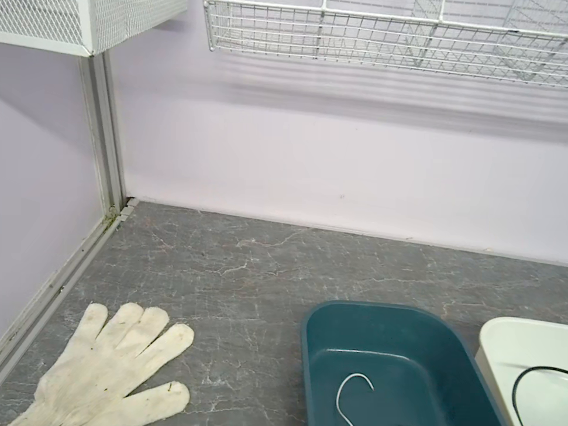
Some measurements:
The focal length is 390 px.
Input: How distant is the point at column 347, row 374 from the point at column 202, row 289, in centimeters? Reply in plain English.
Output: distance from the point at column 202, row 289 to the point at column 347, row 374 is roughly 21 cm
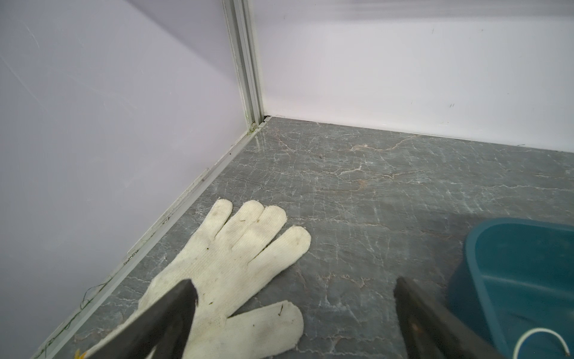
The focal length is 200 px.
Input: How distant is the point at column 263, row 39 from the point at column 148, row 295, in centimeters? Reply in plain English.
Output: distance from the point at column 148, row 295 to the point at column 263, row 39 is roughly 44 cm
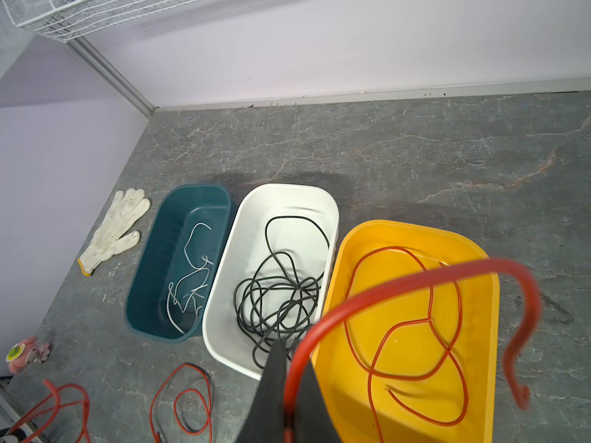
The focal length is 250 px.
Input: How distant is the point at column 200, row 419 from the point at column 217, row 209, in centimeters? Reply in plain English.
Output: distance from the point at column 217, row 209 to the point at column 200, row 419 is roughly 32 cm
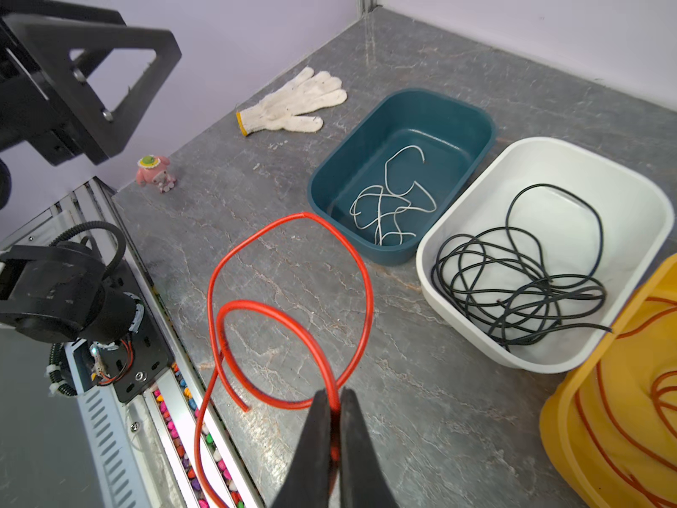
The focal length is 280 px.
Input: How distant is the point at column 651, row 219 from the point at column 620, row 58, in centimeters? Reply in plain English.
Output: distance from the point at column 620, row 58 to the point at column 651, row 219 is roughly 32 cm
